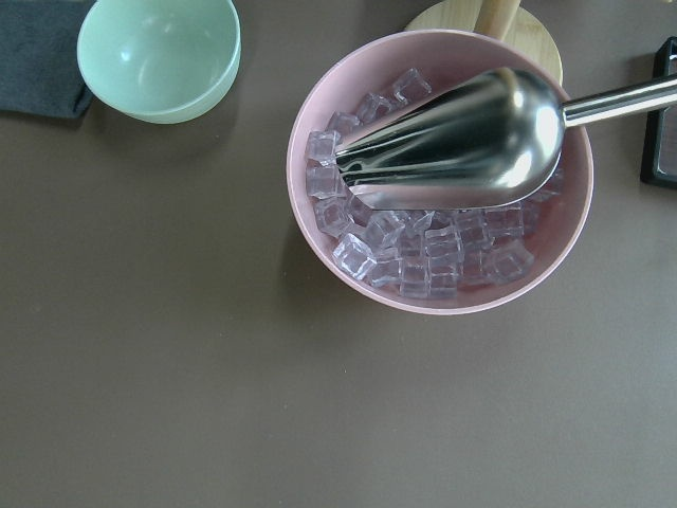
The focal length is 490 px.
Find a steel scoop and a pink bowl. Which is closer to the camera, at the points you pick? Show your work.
Steel scoop: at (480, 147), depth ≈ 30.8 cm
Pink bowl: at (447, 57), depth ≈ 35.6 cm
Compare the depths: 30.8 < 35.6
Answer: steel scoop
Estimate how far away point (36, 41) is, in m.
0.455
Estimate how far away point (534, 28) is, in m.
0.432
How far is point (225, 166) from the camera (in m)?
0.428
